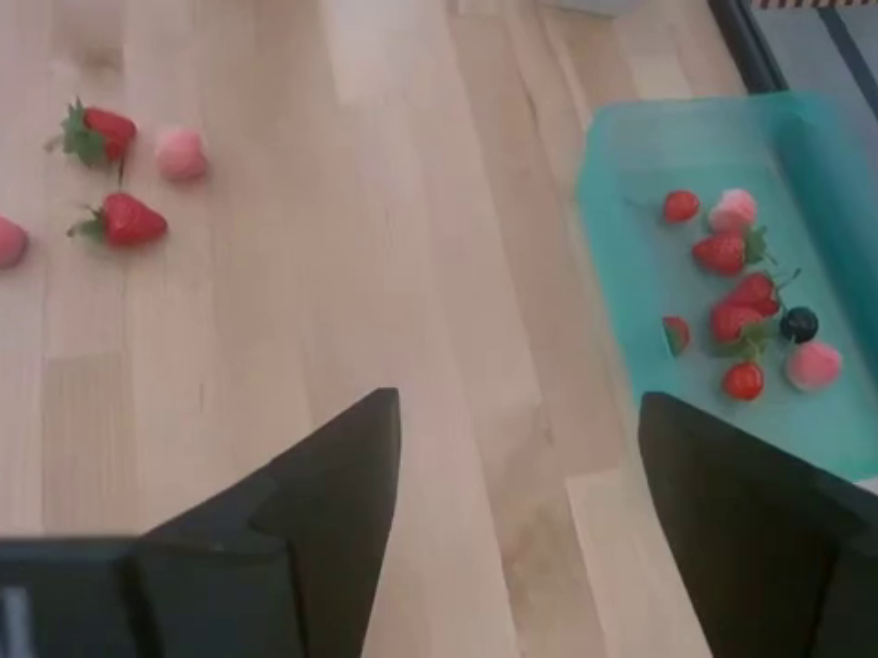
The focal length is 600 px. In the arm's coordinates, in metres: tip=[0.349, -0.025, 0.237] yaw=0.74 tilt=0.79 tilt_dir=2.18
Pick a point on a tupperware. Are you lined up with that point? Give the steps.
Tupperware: at (785, 275)
Where the gripper would land if lowered straight down: (435, 538)
Error right in the image ≈ 0.253 m
Error up in the image ≈ 0.185 m
Image right, in the arm's axes = (cos(yaw), sin(yaw)) = (cos(0.74), sin(0.74)) = (0.738, 0.674)
Image up, in the arm's axes = (-sin(yaw), cos(yaw)) = (-0.674, 0.738)
Move = error right * image right + error up * image up = 0.253 * (0.738, 0.674) + 0.185 * (-0.674, 0.738) = (0.062, 0.307) m
Goal = tip + move = (0.349, -0.025) + (0.062, 0.307) = (0.411, 0.282) m
Distance to move = sqrt(0.062^2 + 0.307^2) = 0.313 m
Lined up (within 0.02 m)? 0.313 >= 0.02, so no
